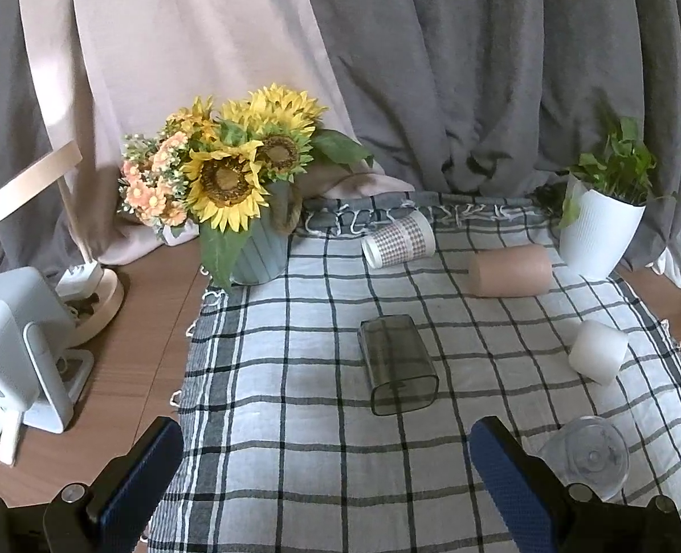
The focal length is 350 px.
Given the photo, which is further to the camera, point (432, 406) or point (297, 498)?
point (432, 406)

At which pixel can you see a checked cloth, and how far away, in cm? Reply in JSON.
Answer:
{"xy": [308, 480], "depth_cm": 28.4}

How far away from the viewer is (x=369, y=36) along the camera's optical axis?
0.421 m

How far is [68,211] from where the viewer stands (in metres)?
0.492

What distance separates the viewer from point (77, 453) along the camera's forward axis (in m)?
0.298

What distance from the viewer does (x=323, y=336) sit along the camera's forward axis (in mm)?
423

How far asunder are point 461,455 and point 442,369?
105 mm

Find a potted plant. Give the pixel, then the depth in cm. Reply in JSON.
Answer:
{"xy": [601, 224], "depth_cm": 41.2}

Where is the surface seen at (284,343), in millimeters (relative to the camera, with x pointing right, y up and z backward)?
(-69, -81, -418)

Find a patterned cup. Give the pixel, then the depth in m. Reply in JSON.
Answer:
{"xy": [399, 244], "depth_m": 0.491}

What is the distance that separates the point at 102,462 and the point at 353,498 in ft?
0.954

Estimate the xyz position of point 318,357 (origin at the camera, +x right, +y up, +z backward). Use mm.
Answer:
(-26, -94, -397)

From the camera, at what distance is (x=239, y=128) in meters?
0.345

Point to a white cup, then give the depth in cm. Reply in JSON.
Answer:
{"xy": [598, 352], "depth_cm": 31.0}

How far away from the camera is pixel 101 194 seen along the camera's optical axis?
22.43 inches

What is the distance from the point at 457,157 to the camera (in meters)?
0.562

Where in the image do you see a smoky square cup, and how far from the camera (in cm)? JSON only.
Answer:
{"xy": [399, 366], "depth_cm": 31.6}

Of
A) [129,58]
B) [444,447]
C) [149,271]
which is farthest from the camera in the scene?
[149,271]

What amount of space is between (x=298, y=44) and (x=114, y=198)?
460 millimetres

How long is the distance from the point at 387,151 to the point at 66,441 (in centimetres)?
69.3

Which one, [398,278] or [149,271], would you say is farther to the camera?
[149,271]

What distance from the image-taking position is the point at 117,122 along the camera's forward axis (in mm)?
447

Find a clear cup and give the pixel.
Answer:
(590, 460)
